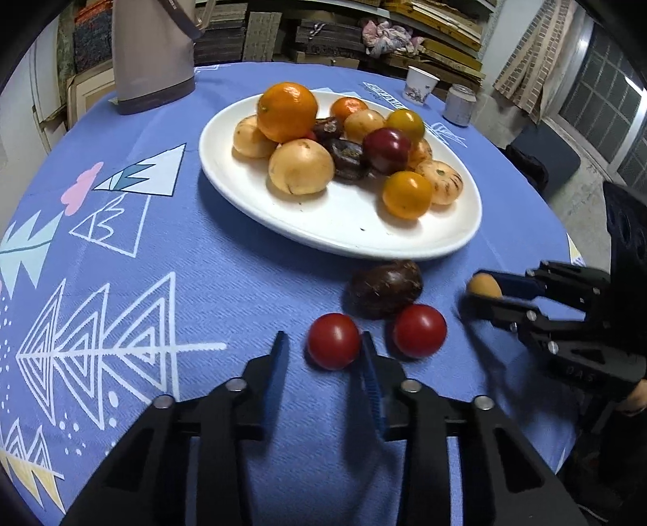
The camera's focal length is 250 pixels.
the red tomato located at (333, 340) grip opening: 2.7 centimeters.
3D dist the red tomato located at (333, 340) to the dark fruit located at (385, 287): 3.7 centimeters.
